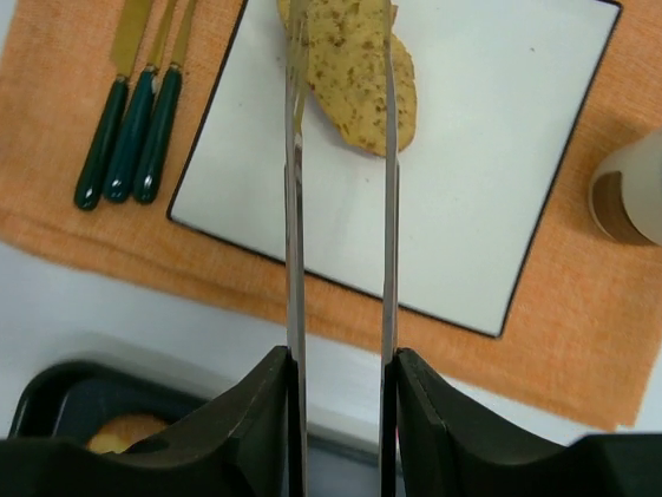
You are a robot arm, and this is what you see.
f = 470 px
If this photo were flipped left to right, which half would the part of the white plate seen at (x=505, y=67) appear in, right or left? left
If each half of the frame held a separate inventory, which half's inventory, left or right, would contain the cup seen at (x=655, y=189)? right
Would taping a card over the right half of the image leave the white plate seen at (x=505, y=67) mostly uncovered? no
